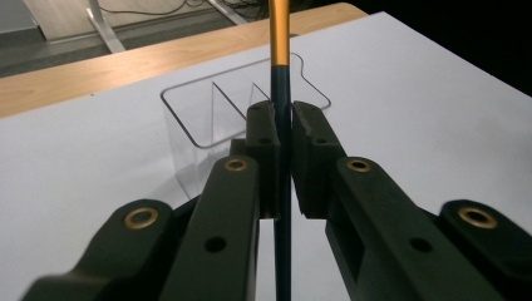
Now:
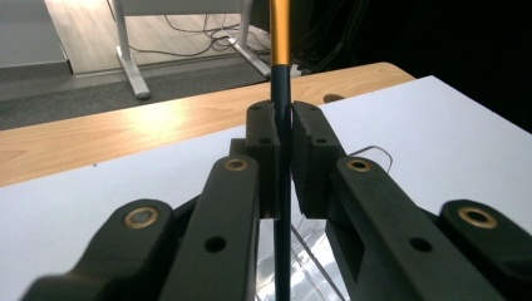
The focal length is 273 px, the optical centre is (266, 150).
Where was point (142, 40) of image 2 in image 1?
[113, 1]
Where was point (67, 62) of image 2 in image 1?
[37, 28]
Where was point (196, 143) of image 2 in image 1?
[170, 76]
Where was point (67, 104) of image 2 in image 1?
hidden
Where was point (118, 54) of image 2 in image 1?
[90, 17]
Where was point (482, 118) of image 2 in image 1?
[421, 46]
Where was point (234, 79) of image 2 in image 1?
hidden
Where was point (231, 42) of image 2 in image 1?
out of view
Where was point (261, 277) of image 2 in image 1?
hidden
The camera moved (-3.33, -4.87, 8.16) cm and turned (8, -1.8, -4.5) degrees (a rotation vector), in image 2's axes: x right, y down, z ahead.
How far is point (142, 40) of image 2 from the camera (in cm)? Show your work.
Same point in image 1: (113, 1)
Lens distortion: small
With the camera's turn undone = (113, 1) rotated by (-8, 1.8, 4.5) degrees = (143, 39)
Shift in x = 143 - 142 = 1 px, too small to triangulate
Estimated depth ~ 179.9 cm
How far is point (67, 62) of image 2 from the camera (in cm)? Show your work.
Same point in image 1: (37, 28)
Lens distortion: small
With the camera's turn undone = (37, 28) rotated by (-8, 1.8, 4.5) degrees = (71, 58)
Shift in x = 71 - 67 = 4 px, too small to triangulate
Estimated depth ~ 137.3 cm
